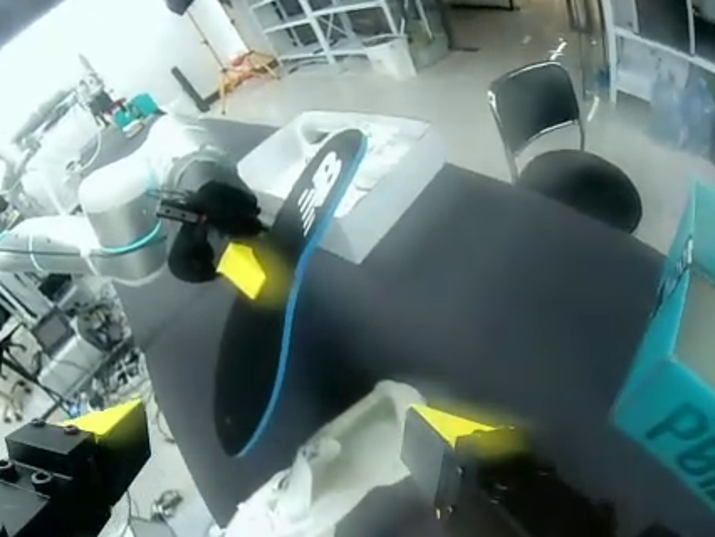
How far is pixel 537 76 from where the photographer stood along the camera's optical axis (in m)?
0.774

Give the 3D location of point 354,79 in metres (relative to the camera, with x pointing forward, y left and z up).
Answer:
(3.286, -0.056, 1.926)

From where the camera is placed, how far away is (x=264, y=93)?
400.5 centimetres

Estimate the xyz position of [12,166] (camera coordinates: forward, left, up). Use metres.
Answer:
(0.821, 1.266, 0.419)

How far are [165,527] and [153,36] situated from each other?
16.328 ft

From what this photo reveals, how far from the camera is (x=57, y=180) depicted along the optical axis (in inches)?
112.62

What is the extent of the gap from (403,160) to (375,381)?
0.354 m

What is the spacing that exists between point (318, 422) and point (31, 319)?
2.101m

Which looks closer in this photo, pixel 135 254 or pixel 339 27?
pixel 135 254

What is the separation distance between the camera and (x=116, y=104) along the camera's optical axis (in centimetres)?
123.6

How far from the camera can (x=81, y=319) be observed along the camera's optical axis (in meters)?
1.618

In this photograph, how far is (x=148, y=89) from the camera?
11.886 ft

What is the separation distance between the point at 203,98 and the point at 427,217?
4836 mm

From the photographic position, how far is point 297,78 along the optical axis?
3953 millimetres

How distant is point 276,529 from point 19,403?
291.7 centimetres

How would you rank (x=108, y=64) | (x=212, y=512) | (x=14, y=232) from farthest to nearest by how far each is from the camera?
(x=108, y=64), (x=14, y=232), (x=212, y=512)

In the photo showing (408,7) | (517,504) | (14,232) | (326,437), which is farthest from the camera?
(408,7)

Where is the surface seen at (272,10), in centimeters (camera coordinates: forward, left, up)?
(403.2, 98.7, 373.6)

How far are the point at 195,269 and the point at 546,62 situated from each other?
100.0 cm

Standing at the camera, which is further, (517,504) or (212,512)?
(212,512)

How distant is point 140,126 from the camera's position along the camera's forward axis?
199.2cm

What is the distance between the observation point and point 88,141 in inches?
118.63

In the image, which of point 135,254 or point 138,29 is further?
point 138,29
